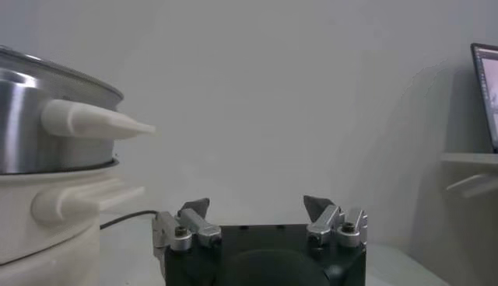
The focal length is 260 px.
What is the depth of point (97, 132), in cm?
17.8
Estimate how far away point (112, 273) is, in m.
0.330
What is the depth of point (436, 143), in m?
0.579
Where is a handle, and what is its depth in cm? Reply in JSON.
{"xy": [71, 119], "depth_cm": 16.7}
